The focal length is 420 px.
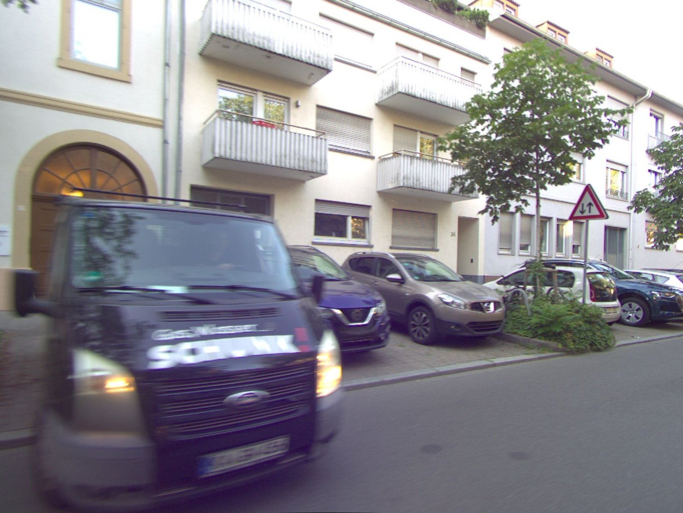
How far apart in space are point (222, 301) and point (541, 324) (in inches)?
274

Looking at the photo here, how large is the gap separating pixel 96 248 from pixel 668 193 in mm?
18102

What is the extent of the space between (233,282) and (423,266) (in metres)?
6.20

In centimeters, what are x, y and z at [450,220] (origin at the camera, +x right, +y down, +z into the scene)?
(406, -129, 1590)

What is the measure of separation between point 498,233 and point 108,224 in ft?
53.8

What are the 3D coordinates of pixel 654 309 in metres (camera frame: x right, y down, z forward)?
(7.89, 1.28, 10.82)

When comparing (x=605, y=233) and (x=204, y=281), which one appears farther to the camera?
(x=605, y=233)

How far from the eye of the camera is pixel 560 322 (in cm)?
802

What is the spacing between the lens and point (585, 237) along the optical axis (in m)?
21.1

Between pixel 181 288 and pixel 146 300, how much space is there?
35cm

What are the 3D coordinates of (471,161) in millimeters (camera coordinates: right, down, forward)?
(2763, -1931, 9039)

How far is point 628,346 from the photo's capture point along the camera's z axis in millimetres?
8367

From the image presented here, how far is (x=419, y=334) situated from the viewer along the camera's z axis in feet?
25.6

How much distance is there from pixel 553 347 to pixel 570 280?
306cm

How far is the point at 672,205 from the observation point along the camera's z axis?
48.7ft

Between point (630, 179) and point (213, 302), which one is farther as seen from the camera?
point (630, 179)

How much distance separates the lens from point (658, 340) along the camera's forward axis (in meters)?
9.20

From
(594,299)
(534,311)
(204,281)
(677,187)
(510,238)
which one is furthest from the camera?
(510,238)

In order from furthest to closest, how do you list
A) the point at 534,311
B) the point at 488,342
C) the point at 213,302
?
the point at 534,311 → the point at 488,342 → the point at 213,302

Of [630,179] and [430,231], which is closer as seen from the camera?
[430,231]

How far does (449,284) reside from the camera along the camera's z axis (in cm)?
787

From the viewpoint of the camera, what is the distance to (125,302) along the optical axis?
2524mm

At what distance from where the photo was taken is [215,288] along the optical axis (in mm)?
2902
